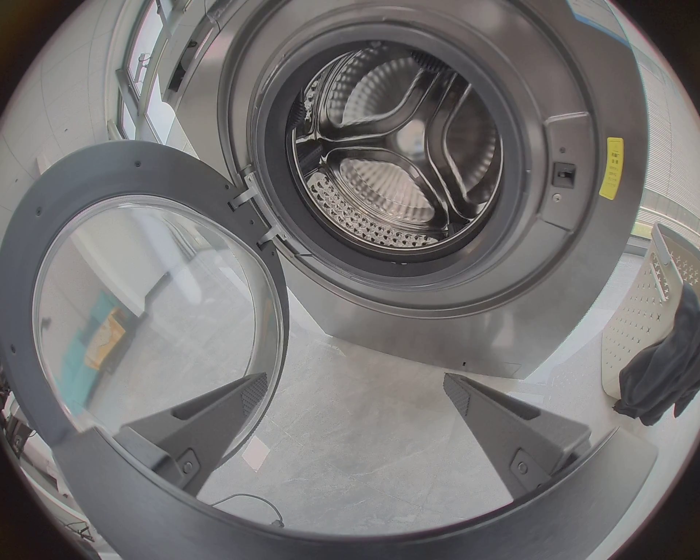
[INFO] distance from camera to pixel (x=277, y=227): 0.308 m
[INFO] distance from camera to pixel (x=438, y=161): 0.354 m
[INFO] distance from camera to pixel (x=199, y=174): 0.186 m
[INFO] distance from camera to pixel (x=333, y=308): 0.431 m
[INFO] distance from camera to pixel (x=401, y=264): 0.293 m
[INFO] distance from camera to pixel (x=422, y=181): 0.411 m
